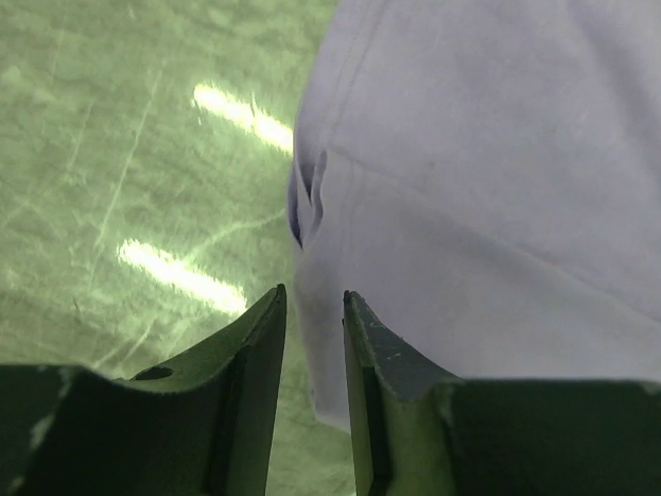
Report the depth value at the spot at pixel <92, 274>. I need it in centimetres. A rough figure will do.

19

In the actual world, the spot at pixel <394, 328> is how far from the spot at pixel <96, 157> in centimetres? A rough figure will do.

16

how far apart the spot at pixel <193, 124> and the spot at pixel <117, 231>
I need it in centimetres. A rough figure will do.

6

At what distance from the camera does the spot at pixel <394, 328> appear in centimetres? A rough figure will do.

20

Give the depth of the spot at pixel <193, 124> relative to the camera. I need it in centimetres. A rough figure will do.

18

